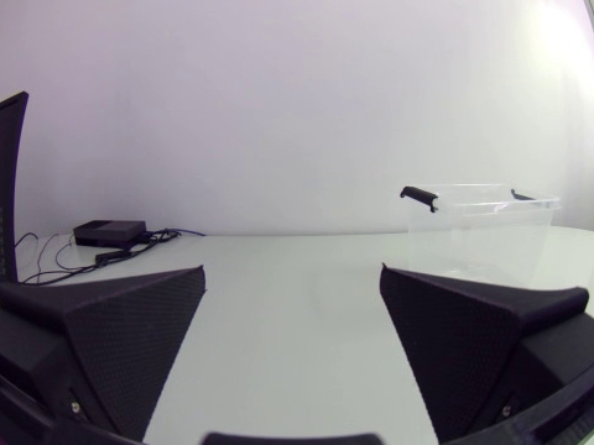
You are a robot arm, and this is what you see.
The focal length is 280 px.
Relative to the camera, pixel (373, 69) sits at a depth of 0.675 m.
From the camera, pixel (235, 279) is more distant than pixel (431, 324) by 0.471 m.
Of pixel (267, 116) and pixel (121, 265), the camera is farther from pixel (267, 116).
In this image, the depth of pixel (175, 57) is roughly 0.671 m.
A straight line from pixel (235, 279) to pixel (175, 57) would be 0.660 m long.
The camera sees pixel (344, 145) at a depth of 0.742 m.
